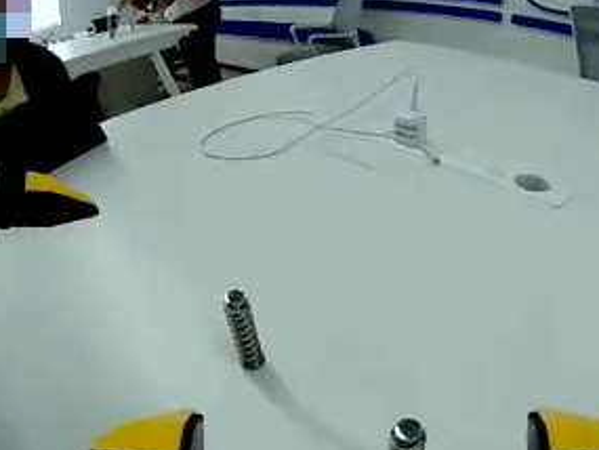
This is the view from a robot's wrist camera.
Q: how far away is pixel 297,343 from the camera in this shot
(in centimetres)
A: 29 centimetres
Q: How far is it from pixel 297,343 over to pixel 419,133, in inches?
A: 13 inches
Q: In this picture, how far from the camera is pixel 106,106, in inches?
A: 118 inches
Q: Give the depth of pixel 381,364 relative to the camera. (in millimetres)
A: 265 millimetres
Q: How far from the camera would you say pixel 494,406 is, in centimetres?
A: 22 centimetres
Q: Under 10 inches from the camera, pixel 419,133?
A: no
